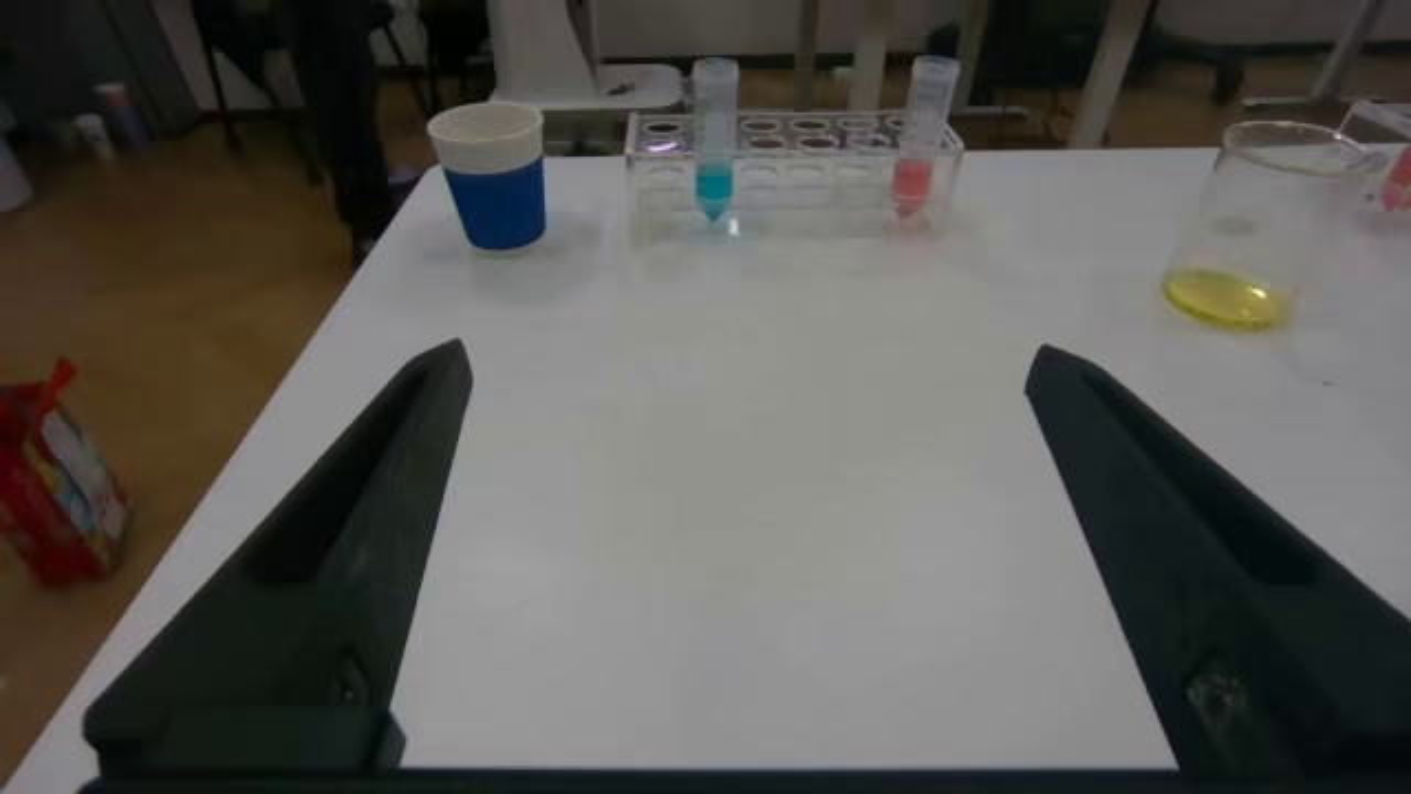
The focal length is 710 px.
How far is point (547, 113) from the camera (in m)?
2.02
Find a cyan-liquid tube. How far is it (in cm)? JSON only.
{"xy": [717, 69], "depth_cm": 47.6}
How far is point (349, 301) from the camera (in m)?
0.48
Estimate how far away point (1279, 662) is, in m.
0.08
